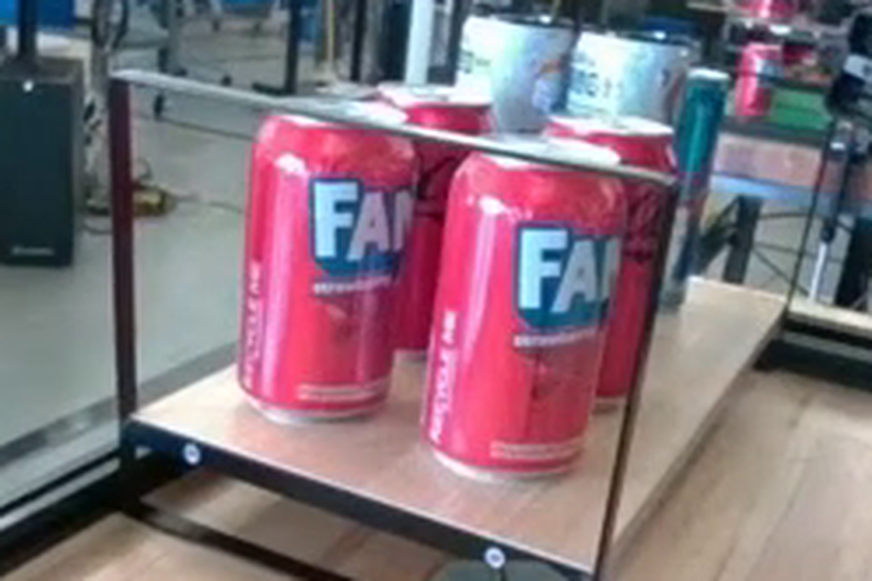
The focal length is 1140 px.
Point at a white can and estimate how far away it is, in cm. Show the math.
Location: (513, 71)
Opposite edges: (460, 75), (569, 75)
Span in the image = 569 − 460 = 109 px
Real span ≈ 5.5 cm
Depth = focal length × real span ÷ span in the image = 1140 × 5.5 ÷ 109 = 57.5 cm
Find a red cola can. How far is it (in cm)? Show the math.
Location: (334, 169)
Opposite edges: (309, 418), (338, 125)
Span in the image = √((338 − 309)² + (418 − 125)²) = 294 px
Real span ≈ 11.7 cm
Depth = focal length × real span ÷ span in the image = 1140 × 11.7 ÷ 294 = 45.4 cm
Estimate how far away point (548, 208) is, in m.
0.393
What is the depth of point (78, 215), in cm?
378.0
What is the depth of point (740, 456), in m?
0.597
